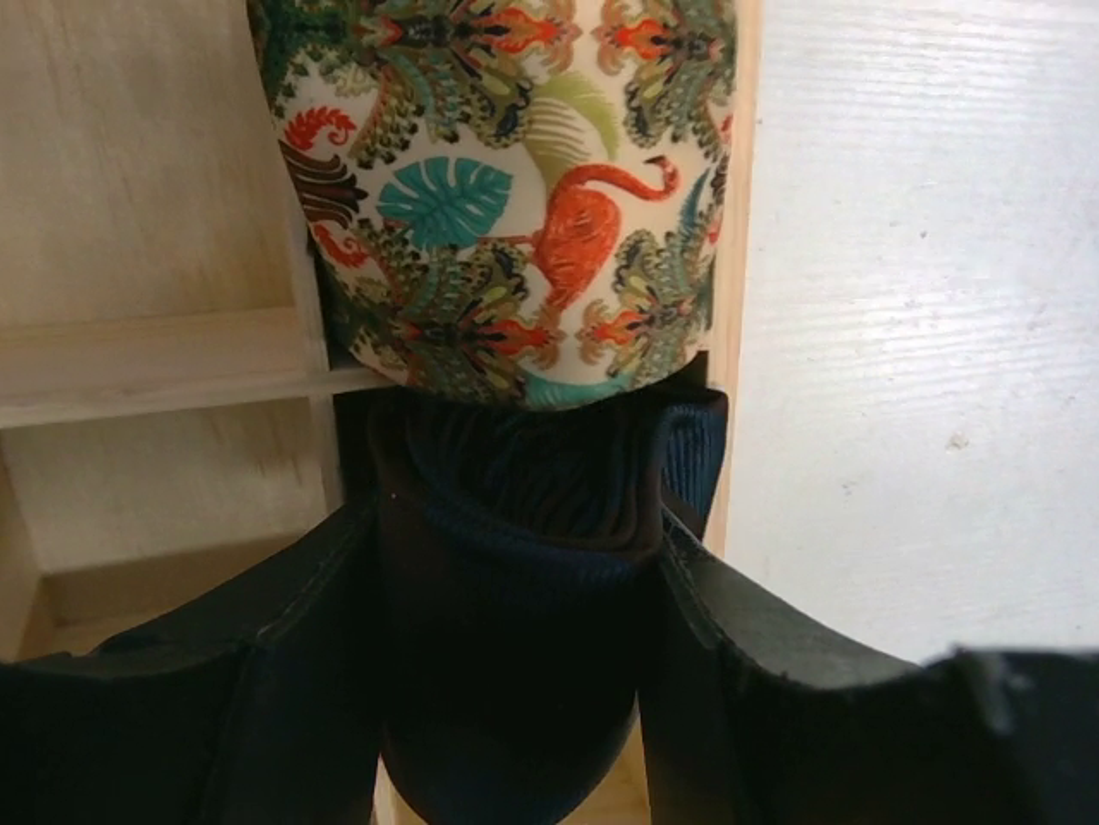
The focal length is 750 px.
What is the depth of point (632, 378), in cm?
10.8
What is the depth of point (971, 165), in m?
0.207
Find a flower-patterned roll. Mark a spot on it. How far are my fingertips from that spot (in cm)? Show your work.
Where the fingertips would meet: pixel (516, 506), depth ≈ 14.9 cm
Flower-patterned roll: pixel (502, 128), depth ≈ 8.9 cm
Forward = object depth − fingertip depth = 8.9 − 14.9 = -6.0 cm
Right of the fingertips ≈ 0.0 cm
Down from the fingertips ≈ -5.2 cm
Straight-line distance = √(forward² + right² + down²) = √((-6.0)² + 0.0² + (-5.2)²) = 7.9 cm
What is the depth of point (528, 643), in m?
0.110
